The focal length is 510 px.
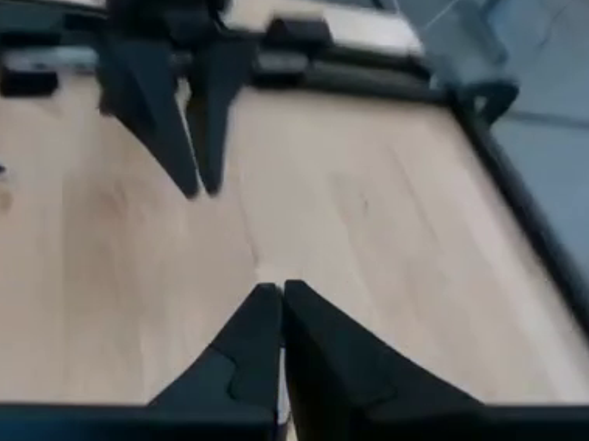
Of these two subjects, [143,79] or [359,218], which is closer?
[143,79]

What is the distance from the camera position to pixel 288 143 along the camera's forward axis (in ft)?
1.622

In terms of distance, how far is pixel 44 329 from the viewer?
301 millimetres

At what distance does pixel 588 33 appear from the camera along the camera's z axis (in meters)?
3.741

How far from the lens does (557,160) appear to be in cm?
260.4

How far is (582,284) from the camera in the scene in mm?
518

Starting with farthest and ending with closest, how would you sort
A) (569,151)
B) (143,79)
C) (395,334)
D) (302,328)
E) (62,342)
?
1. (569,151)
2. (395,334)
3. (62,342)
4. (143,79)
5. (302,328)

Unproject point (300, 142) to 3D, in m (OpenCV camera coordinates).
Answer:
(0.004, -0.078, 0.503)

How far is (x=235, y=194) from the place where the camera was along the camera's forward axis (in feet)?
1.411

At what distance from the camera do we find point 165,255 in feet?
1.208

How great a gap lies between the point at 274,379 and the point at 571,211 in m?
2.624

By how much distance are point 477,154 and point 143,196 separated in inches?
15.73

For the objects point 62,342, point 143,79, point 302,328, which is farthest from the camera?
point 62,342

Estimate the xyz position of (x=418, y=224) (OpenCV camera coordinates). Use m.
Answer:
(0.117, 0.004, 0.503)

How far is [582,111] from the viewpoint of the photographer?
300.9 cm

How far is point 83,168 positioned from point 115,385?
0.576 feet

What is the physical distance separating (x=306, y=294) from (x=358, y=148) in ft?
1.470

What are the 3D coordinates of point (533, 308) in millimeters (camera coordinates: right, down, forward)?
(219, 81, 498)

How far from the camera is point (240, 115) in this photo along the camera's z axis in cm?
49.1

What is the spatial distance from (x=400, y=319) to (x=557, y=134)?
2697 mm

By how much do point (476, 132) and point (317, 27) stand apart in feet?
1.232

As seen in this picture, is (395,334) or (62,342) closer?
(62,342)

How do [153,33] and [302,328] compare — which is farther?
[153,33]
